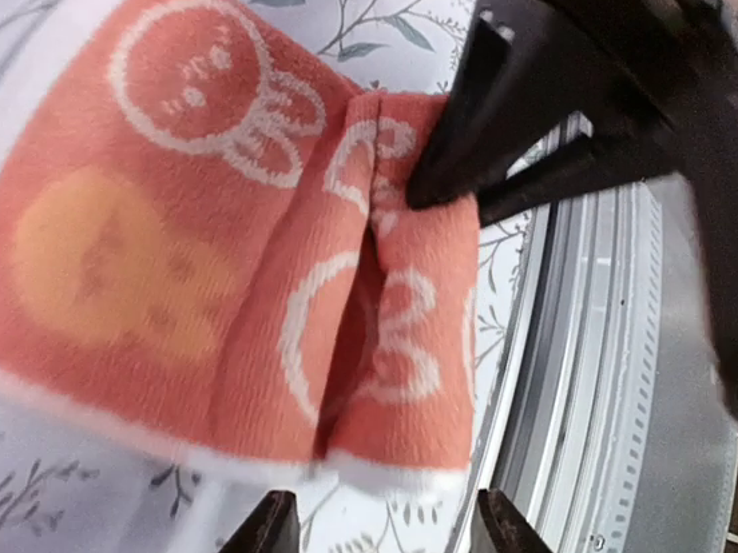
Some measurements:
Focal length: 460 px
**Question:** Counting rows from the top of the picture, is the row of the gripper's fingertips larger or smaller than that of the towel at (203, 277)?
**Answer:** larger

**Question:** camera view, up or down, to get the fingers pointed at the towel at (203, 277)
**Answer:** up

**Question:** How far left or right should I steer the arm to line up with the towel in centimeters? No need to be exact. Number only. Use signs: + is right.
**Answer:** -5

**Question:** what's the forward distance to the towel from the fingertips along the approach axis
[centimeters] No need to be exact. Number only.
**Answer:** 4

